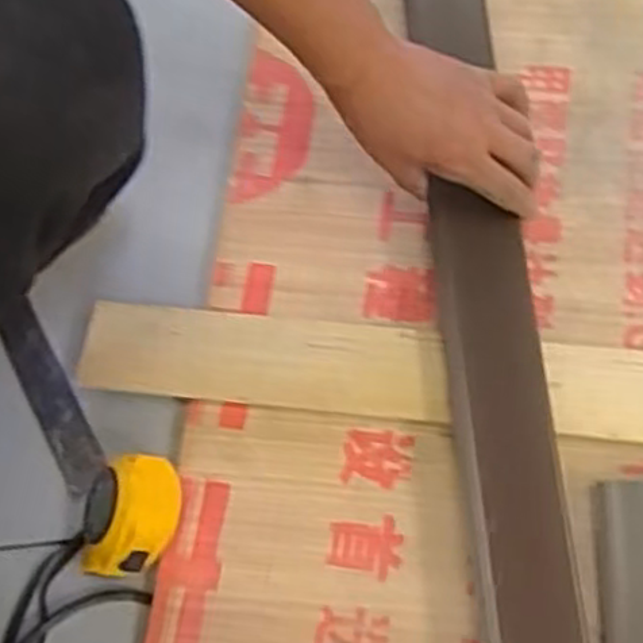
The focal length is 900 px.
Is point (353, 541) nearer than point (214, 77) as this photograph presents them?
Yes

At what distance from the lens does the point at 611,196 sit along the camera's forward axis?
59.9 centimetres

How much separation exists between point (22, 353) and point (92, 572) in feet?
0.545

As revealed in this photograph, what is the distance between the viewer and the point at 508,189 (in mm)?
537

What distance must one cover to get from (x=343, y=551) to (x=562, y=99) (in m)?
0.347

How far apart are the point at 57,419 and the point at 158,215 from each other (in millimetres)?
153

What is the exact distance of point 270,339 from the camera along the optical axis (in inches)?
23.51

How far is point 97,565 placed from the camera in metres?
0.578

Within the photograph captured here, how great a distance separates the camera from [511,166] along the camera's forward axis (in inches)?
20.89

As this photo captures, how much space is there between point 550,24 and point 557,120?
0.078 metres

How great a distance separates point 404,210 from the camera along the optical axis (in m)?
0.621

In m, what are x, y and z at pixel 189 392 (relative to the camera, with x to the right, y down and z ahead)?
(-0.083, 0.045, 0.607)

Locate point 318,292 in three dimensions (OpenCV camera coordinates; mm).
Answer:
(-1, -21, 620)

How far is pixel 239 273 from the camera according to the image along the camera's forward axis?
630 millimetres

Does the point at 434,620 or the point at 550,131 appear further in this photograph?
the point at 550,131

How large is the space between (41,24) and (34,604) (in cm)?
41.4

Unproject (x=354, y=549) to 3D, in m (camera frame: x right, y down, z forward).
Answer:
(0.023, 0.141, 0.574)

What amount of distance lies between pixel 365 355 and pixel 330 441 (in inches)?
2.39

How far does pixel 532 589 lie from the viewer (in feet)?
1.747

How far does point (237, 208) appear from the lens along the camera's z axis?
644mm
